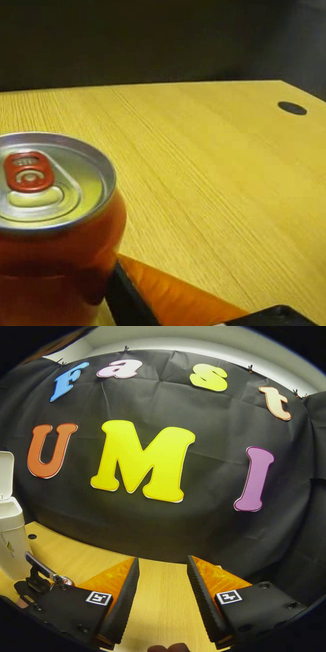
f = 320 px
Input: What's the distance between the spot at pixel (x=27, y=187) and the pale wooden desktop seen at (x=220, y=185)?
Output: 228 mm
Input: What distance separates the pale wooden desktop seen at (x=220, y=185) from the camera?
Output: 293 mm
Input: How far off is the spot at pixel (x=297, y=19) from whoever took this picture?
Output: 580 mm
